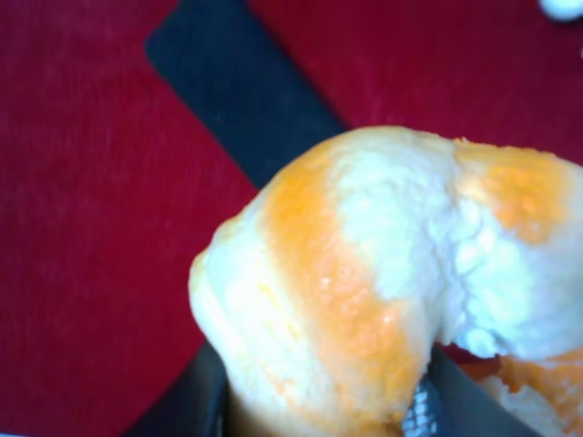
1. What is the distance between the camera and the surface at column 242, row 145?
28.0 centimeters.
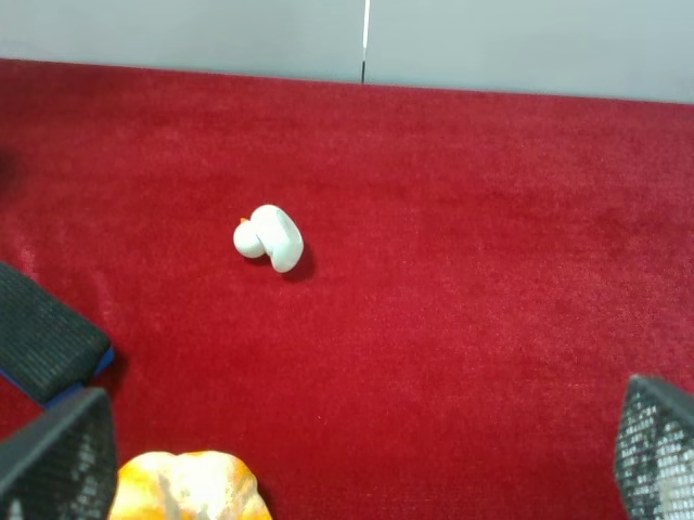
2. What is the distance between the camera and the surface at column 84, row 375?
40.6 centimeters.
